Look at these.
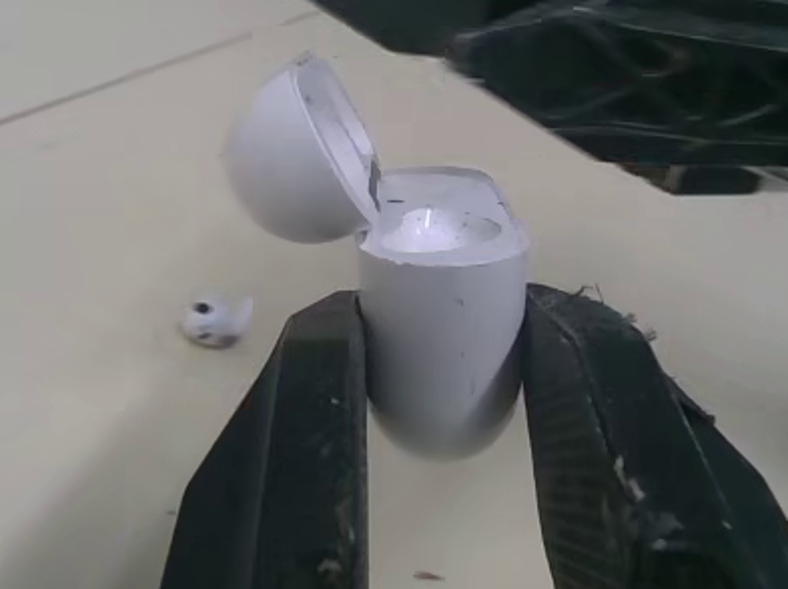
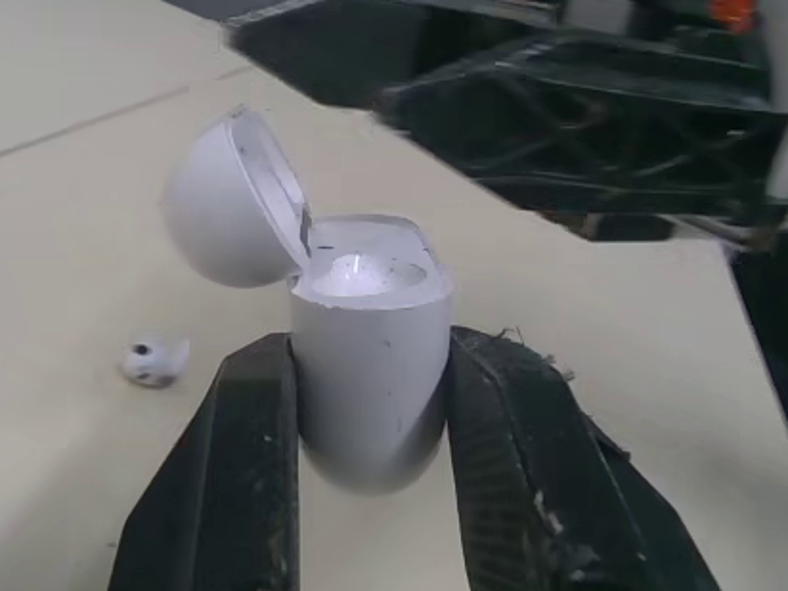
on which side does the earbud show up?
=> Left
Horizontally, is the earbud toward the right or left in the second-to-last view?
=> Left
